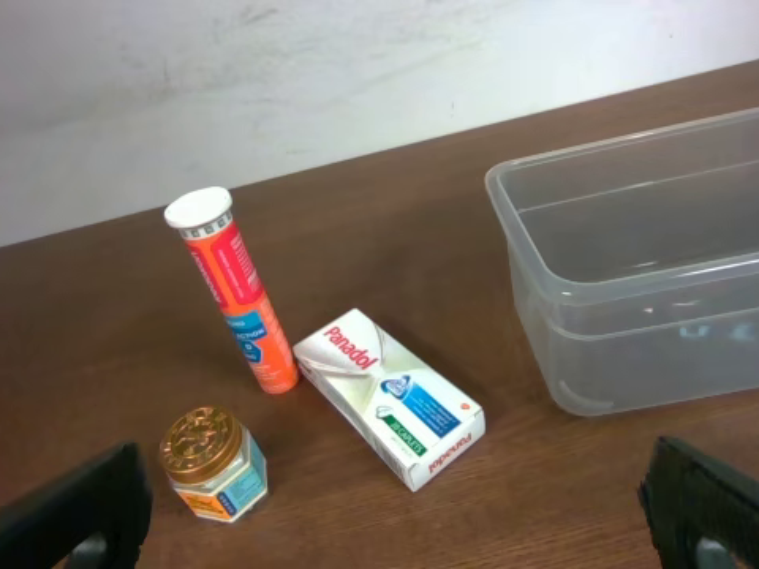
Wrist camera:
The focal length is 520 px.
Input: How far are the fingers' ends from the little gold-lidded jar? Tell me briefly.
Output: I'd put it at 179 millimeters.
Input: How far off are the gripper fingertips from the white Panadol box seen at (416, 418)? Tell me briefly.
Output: About 176 millimeters.
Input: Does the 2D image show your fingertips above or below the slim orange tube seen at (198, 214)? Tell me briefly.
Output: The fingertips appear below the slim orange tube seen at (198, 214) in the 2D image.
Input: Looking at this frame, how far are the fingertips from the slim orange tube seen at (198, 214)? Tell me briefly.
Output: Estimated at 201 millimeters.
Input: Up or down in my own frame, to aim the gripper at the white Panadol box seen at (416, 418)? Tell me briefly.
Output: Go down.
